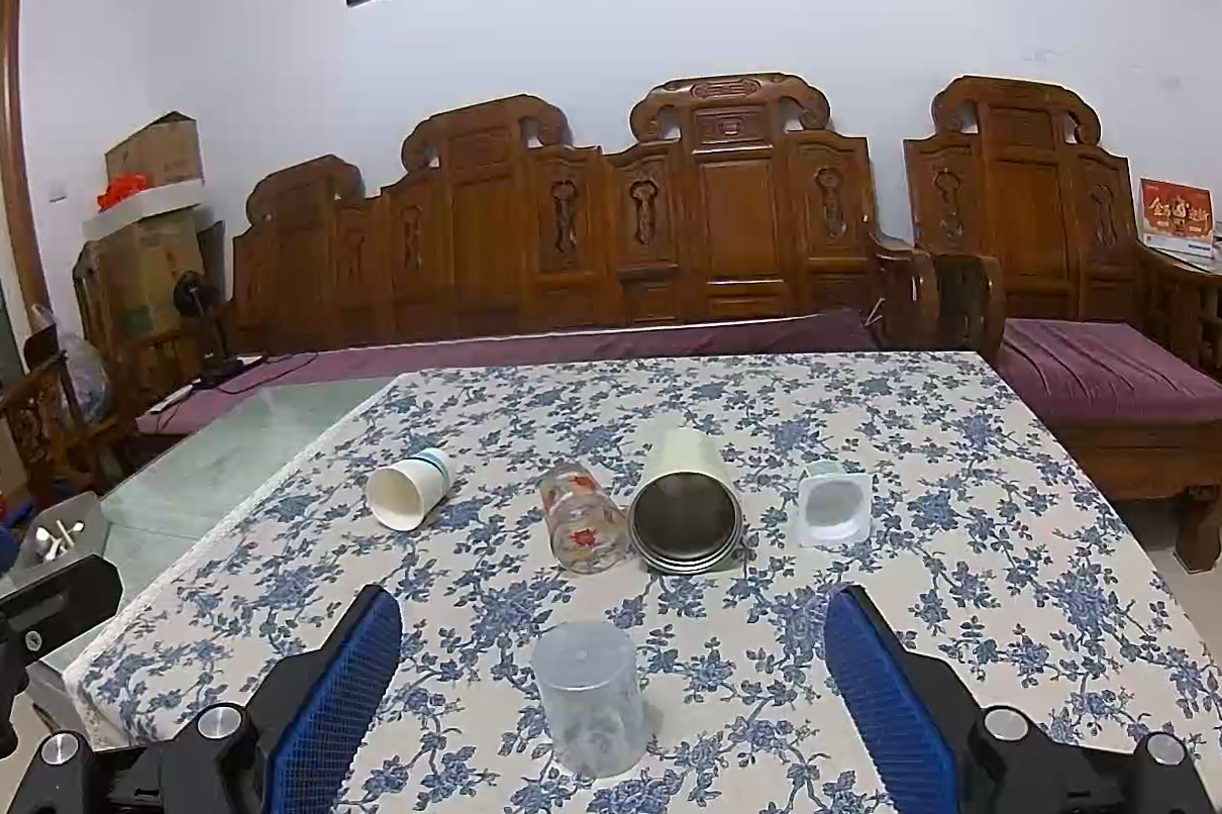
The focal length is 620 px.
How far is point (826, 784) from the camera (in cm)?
29.3
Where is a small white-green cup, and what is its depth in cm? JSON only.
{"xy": [834, 505], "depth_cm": 48.7}
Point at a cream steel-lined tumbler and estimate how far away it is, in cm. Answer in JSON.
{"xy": [685, 510], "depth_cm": 49.4}
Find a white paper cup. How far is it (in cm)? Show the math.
Position in the image: (407, 492)
Opposite edges: (398, 461), (421, 525)
Span in pixels = √((421 - 398)² + (525 - 461)²) = 68 px
True span ≈ 6.7 cm
Distance = focal length · true span / span in pixels = 620 · 6.7 / 68 = 61.1 cm
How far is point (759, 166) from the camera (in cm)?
145.4
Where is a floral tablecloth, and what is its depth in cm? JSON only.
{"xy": [718, 722], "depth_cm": 35.0}
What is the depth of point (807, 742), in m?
0.323
